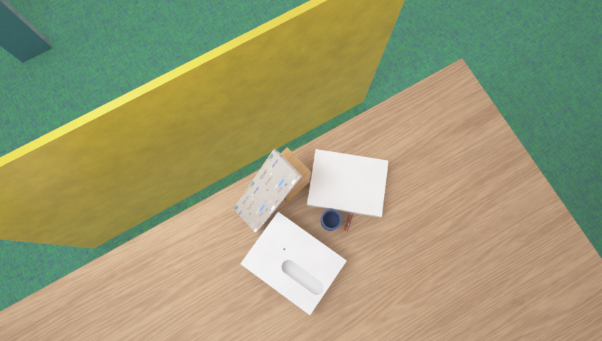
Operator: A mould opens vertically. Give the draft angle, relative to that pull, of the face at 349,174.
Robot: 90 degrees
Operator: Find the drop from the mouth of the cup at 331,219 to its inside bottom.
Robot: 44 mm
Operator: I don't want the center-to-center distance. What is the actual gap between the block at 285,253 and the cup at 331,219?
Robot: 34 mm
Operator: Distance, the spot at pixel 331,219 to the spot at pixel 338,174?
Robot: 114 mm
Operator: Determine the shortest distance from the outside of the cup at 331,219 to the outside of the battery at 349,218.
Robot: 16 mm
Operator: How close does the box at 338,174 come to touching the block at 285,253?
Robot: 58 mm
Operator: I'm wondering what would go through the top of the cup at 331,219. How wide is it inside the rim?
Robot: 40 mm
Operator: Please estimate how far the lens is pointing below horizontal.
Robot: 78 degrees
